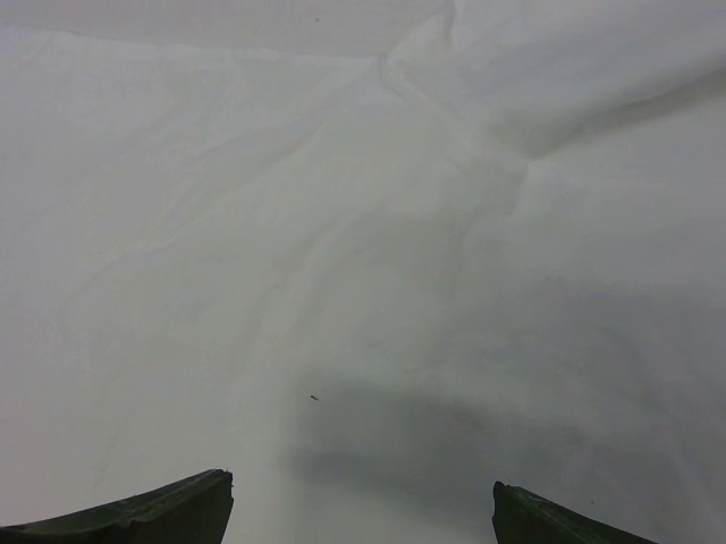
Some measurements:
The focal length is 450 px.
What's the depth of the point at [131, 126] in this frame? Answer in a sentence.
In camera coordinates, the point at [131, 126] has a depth of 206 millimetres.

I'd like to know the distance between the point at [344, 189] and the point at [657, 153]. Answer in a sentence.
The actual distance between the point at [344, 189] and the point at [657, 153] is close to 110 millimetres.

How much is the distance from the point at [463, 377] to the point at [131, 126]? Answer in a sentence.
Between the point at [463, 377] and the point at [131, 126], the distance is 184 millimetres.

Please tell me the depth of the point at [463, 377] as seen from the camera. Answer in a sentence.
Measured from the camera, the point at [463, 377] is 158 millimetres away.

